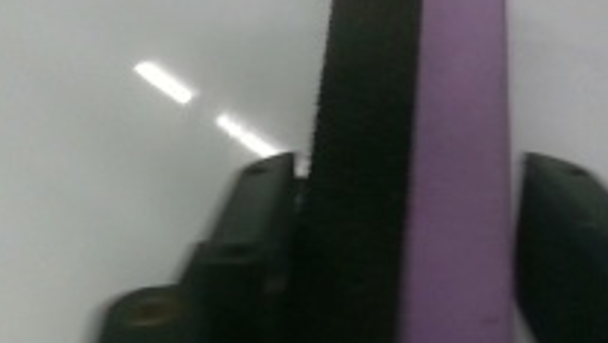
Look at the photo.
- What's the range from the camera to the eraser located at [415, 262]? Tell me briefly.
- Relative to the camera, the eraser located at [415, 262] sits at a depth of 3.4 inches.
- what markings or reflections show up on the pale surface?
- there are bright white streaks of reflected light on it, running diagonally.
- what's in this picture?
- a blurry close-up of a long purple and black object between dark gripper fingers, in front of a shiny whitish surface.
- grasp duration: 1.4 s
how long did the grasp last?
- the grasp lasted 1.4 s.
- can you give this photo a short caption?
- a gripper closing in on a purple and black bar.
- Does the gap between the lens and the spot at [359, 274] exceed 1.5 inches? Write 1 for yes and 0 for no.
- 1
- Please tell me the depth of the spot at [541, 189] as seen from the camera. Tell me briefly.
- The spot at [541, 189] has a depth from the camera of 3.5 inches.
